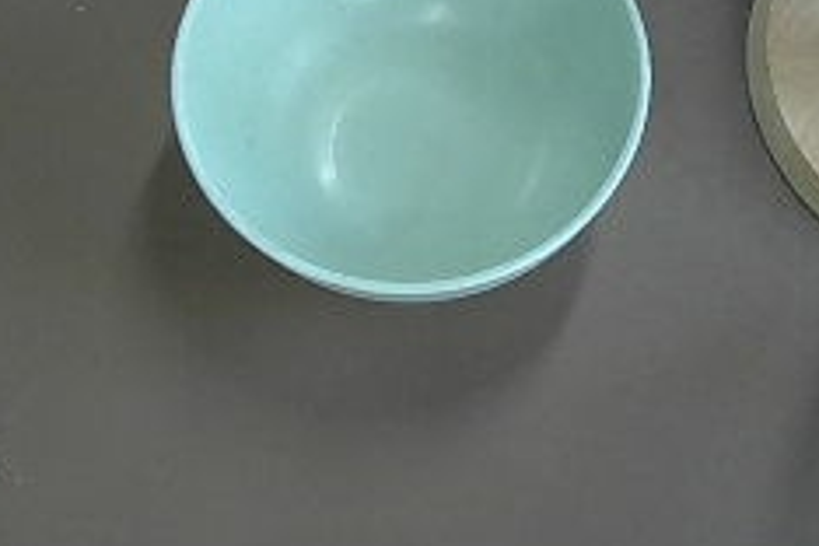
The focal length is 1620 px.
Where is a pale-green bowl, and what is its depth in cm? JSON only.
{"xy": [411, 50], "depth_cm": 50.5}
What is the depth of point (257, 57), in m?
0.483
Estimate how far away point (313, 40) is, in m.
0.496
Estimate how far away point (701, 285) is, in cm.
49.4
